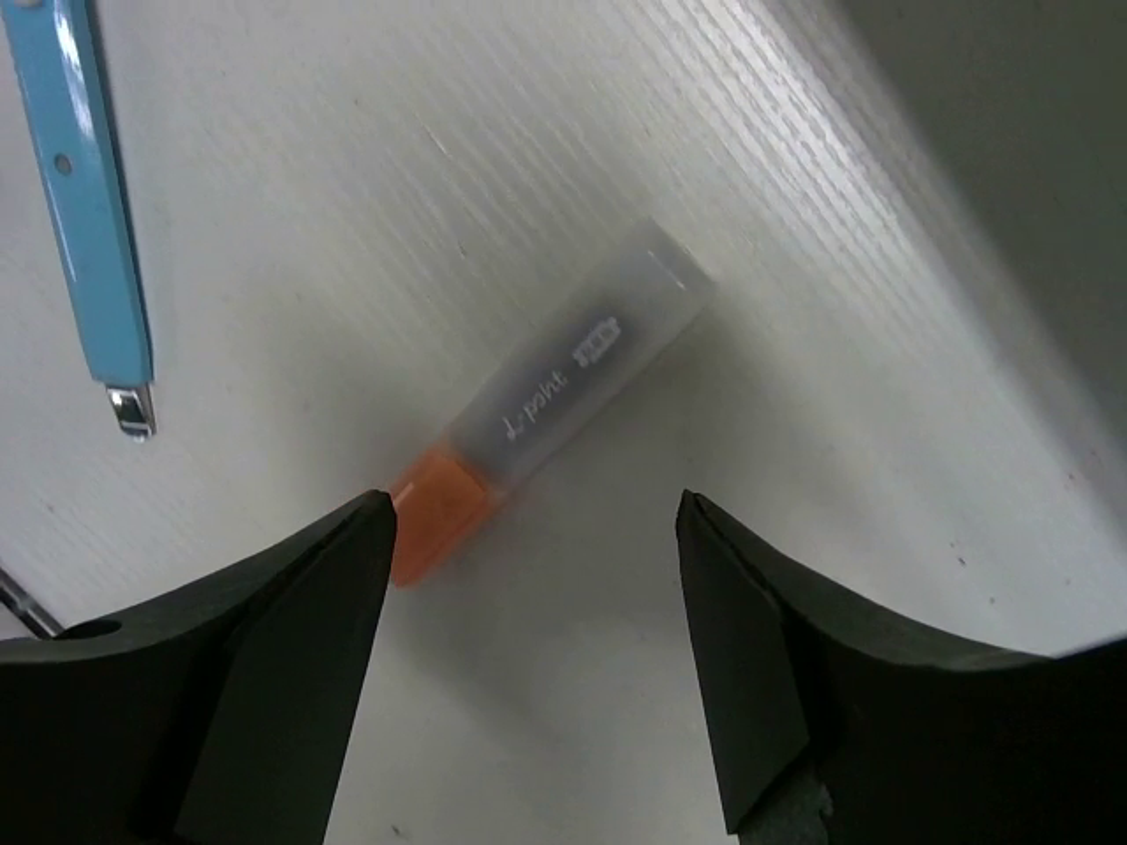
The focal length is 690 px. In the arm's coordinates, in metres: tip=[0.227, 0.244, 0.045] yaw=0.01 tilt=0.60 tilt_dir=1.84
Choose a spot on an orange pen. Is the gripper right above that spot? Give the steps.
Orange pen: pixel (546, 414)
Where the gripper would land: (561, 459)
Gap right in the picture ≈ -0.002 m
Gap up in the picture ≈ 0.015 m
Picture right, in the arm's axes = (cos(yaw), sin(yaw)) = (cos(0.01), sin(0.01)) = (1.000, 0.010)
Picture up, in the arm's axes = (-sin(yaw), cos(yaw)) = (-0.010, 1.000)
Move = gap right × picture right + gap up × picture up = -0.002 × (1.000, 0.010) + 0.015 × (-0.010, 1.000) = (-0.002, 0.015) m
Goal = tip + move = (0.227, 0.244) + (-0.002, 0.015) = (0.225, 0.259) m
Distance to move = √((-0.002)² + 0.015²) = 0.015 m
Lined up (within 0.02 m)? 0.015 < 0.02, so yes
